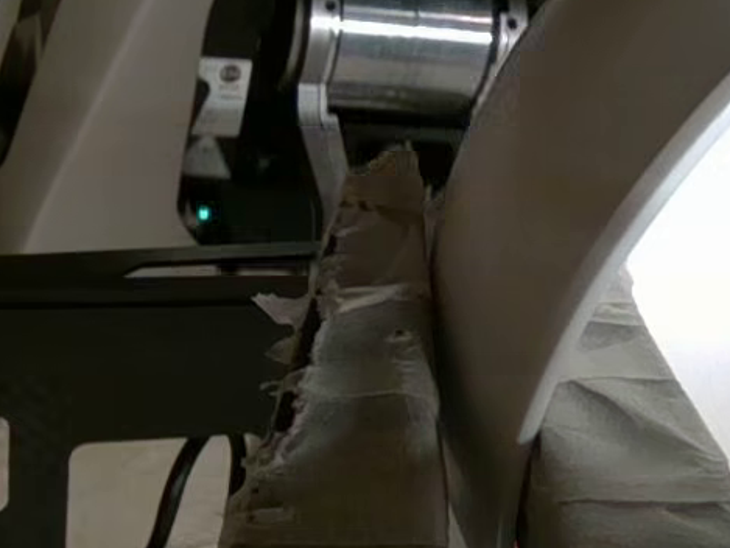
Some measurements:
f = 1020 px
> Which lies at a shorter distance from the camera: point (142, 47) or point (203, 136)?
Point (142, 47).
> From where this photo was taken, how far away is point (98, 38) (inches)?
About 24.2 in.
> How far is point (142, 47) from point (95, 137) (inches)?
About 2.8 in.
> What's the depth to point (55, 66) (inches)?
About 24.7 in.
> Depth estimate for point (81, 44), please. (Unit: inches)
About 24.3 in.
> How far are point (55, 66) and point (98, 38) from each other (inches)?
About 1.4 in.
